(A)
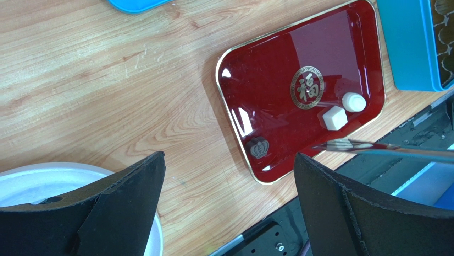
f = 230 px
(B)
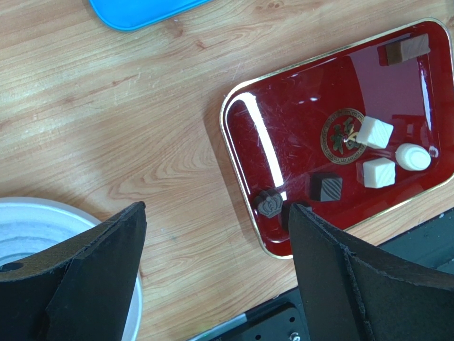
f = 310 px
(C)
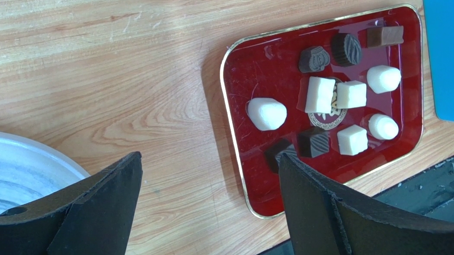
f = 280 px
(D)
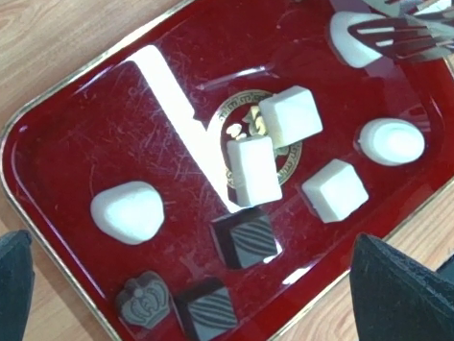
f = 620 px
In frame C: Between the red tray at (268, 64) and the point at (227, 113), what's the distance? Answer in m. around 0.065m
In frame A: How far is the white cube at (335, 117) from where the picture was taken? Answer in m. around 0.308m
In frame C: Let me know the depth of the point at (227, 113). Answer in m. around 0.235m
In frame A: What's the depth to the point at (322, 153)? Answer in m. around 0.339m
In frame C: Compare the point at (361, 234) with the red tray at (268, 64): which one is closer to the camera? the point at (361, 234)
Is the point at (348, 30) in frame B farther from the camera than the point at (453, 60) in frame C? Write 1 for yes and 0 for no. 0
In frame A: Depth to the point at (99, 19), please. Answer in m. around 0.200m
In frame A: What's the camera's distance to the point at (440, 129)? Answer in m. around 0.443m
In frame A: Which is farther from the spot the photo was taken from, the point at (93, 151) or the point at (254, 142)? the point at (254, 142)
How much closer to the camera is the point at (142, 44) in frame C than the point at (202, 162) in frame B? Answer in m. 0.060m
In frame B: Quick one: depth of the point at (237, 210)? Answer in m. around 0.292m
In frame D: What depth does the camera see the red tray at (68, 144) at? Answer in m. around 0.297m
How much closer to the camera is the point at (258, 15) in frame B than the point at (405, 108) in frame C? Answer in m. 0.078m
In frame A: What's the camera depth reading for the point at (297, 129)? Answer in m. around 0.307m
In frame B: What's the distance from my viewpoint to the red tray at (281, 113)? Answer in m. around 0.282m
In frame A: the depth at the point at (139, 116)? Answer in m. around 0.229m
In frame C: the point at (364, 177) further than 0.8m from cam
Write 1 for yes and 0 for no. 0
